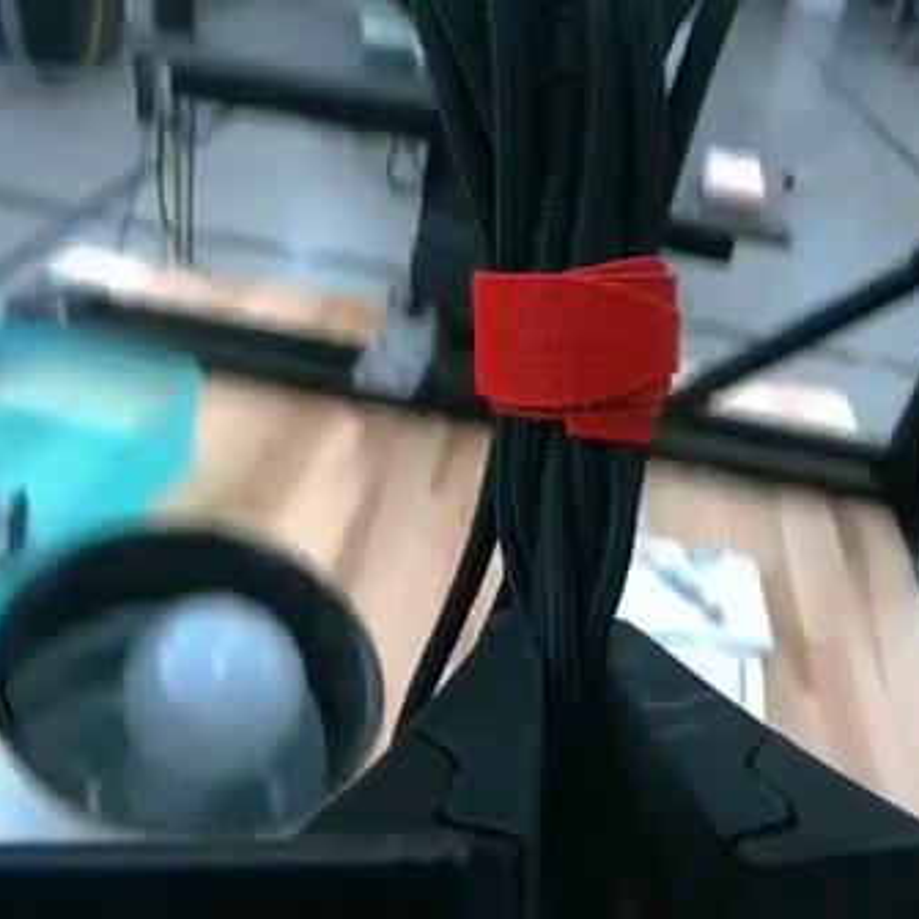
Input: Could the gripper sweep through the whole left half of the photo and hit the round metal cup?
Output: yes
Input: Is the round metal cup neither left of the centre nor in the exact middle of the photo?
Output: no
